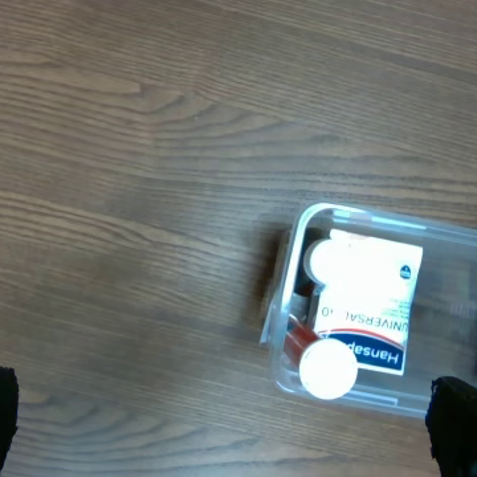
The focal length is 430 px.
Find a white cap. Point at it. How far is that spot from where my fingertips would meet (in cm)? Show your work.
Where the fingertips would meet: pixel (217, 392), depth: about 9.5 cm
White cap: pixel (327, 359), depth: about 24.5 cm
Forward = object depth - fingertip depth = 24.5 - 9.5 = 15.0 cm
Right of the fingertips: about 6.1 cm
Down from the fingertips: about 3.5 cm
Total distance = sqrt(forward^2 + right^2 + down^2) = sqrt(15.0^2 + 6.1^2 + 3.5^2) = 16.6 cm
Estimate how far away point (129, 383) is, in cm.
37.3
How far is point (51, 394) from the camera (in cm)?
36.7
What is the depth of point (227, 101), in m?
0.392
